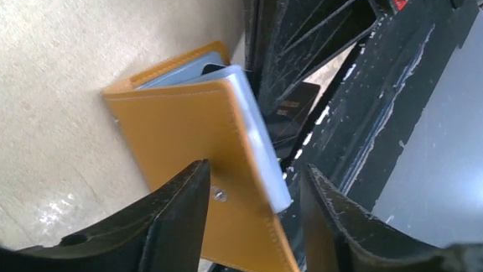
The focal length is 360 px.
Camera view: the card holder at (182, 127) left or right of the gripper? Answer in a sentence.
From the hand's current position, the card holder at (182, 127) is to the left.

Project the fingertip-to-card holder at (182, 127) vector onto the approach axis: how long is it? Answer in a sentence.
The remaining forward travel before the fingers are even with the card holder at (182, 127) is 1.7 centimetres.

